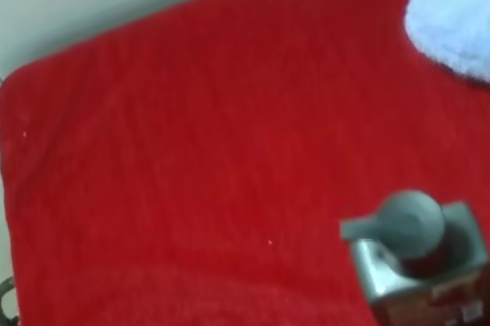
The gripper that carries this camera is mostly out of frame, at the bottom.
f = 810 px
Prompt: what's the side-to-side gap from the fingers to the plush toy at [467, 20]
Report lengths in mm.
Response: 117 right

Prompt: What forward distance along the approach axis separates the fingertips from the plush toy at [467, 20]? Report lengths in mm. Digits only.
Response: 377

